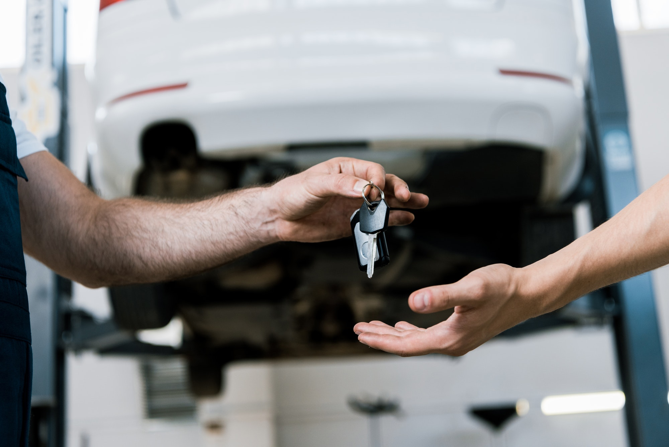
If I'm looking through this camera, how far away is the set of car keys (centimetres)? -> 89.9
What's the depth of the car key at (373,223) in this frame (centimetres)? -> 90.0
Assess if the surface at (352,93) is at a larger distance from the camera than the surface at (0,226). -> Yes.
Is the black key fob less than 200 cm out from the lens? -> Yes.
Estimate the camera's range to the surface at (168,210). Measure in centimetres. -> 112.5
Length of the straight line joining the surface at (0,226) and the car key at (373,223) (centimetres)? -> 37.5
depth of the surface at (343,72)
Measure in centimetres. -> 128.7
